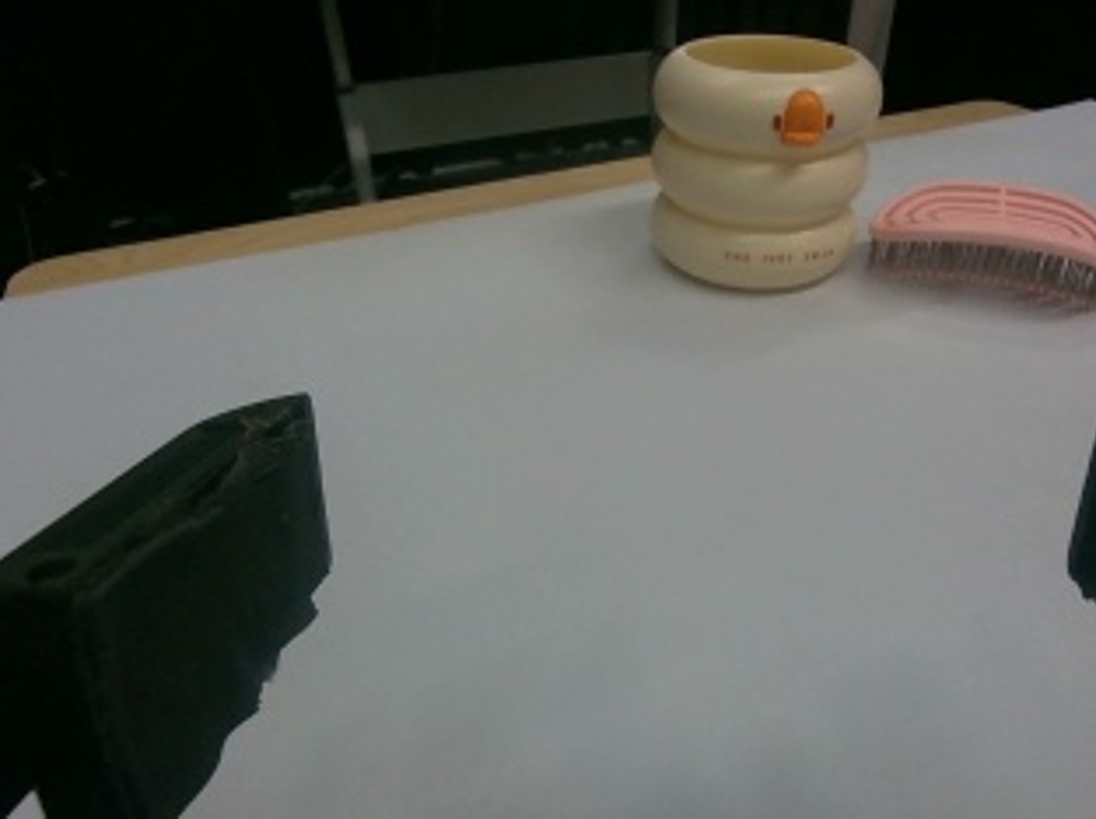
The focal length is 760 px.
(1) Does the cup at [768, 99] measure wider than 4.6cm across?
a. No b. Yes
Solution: b. Yes
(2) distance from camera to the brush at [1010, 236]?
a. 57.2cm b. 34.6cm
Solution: b. 34.6cm
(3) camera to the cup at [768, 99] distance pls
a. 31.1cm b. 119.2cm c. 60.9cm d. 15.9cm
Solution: a. 31.1cm
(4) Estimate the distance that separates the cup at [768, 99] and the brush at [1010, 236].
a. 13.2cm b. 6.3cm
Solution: a. 13.2cm
